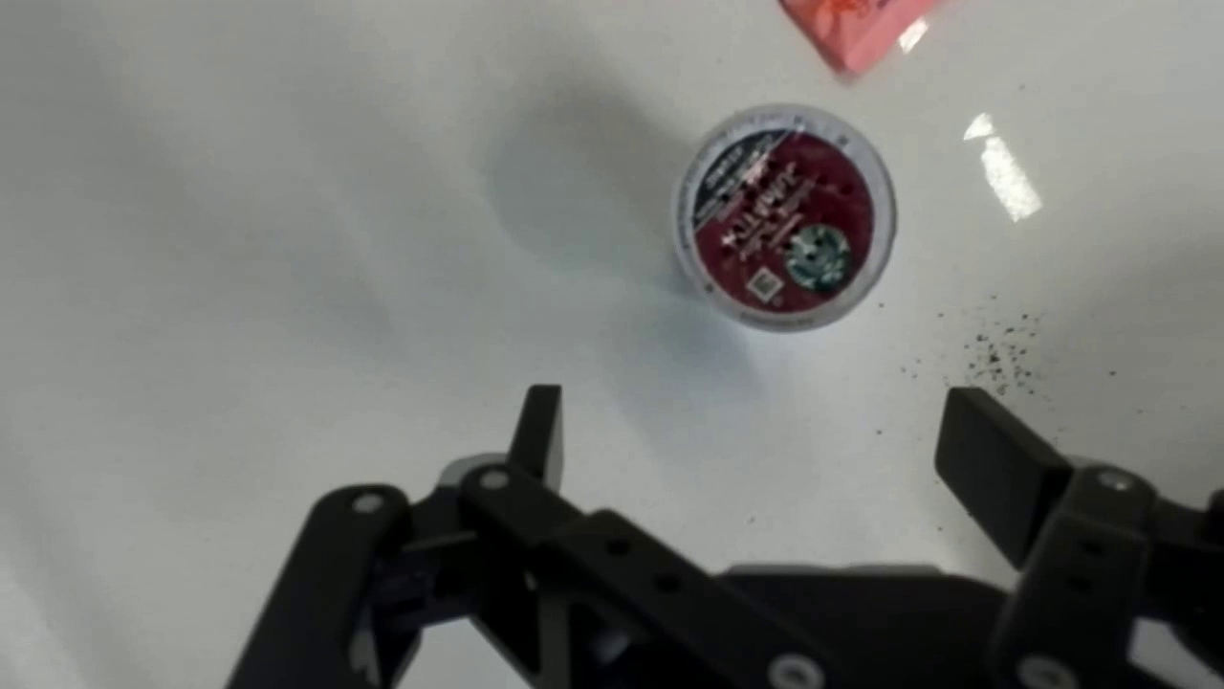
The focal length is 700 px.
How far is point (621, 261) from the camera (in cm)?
20.2
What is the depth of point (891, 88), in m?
0.202
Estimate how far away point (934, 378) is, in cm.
20.1
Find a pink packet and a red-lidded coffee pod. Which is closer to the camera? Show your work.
Pink packet: at (852, 36), depth ≈ 19.7 cm
Red-lidded coffee pod: at (784, 207), depth ≈ 16.0 cm
Comparison: 16.0 < 19.7
Closer: red-lidded coffee pod
